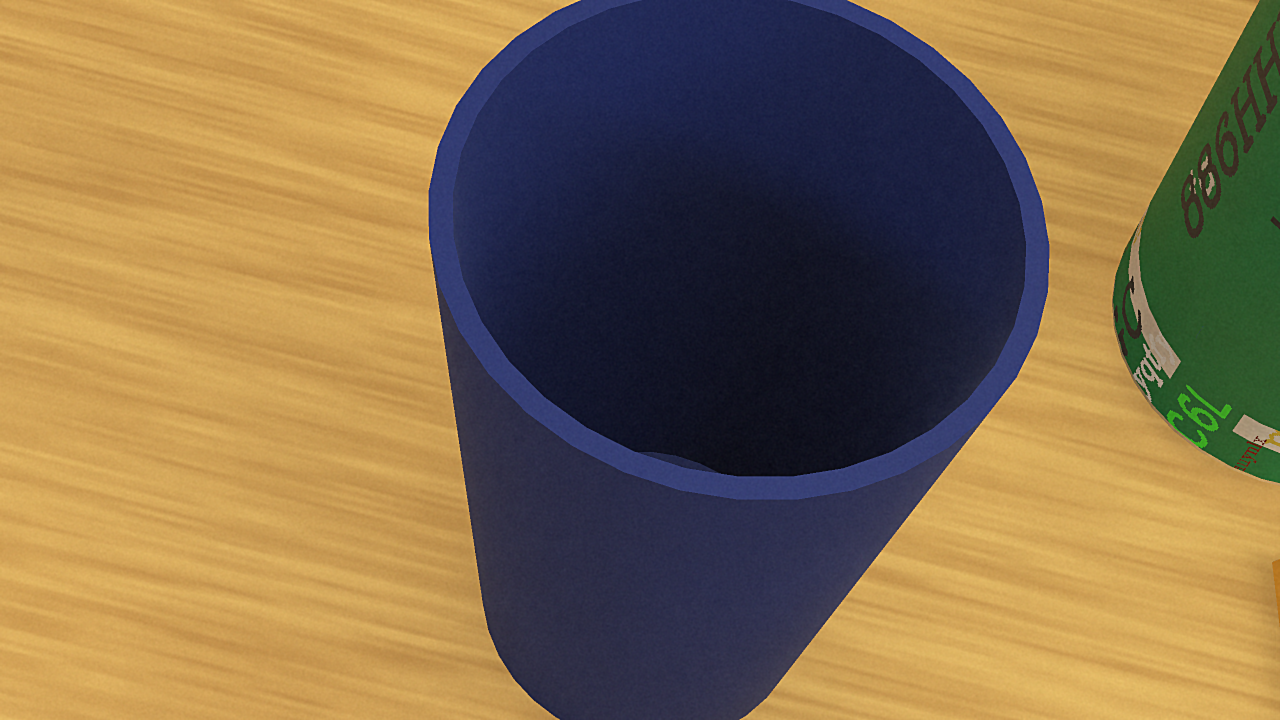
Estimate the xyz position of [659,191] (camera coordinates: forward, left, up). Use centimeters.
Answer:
(32.7, -0.3, 2.5)

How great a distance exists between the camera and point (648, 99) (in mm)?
310

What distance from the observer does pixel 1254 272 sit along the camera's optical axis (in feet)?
1.17

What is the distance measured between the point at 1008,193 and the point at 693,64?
0.160 ft

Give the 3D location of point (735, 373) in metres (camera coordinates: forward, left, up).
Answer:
(0.361, -0.015, -0.002)

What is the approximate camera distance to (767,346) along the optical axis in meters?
0.35

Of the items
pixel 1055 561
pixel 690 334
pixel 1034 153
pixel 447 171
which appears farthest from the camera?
pixel 1034 153

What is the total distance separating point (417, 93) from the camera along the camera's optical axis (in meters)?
0.42

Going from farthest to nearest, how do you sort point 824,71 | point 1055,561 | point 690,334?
point 1055,561 → point 690,334 → point 824,71

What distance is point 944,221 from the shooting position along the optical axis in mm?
303

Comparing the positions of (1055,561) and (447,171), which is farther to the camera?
(1055,561)

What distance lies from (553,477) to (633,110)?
63mm

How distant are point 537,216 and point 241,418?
9.1 centimetres

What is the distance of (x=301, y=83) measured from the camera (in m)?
0.42

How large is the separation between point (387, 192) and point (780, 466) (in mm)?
94

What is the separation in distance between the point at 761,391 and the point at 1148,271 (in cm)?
7.7

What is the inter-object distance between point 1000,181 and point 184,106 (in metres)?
0.18

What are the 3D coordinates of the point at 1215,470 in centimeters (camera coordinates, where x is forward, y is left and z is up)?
(39.8, -10.3, -2.0)

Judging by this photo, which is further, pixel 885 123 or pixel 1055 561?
pixel 1055 561

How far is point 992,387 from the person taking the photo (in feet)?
0.88

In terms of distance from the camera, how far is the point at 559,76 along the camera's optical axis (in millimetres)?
296

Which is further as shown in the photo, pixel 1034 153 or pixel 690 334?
pixel 1034 153

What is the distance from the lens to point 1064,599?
382 millimetres
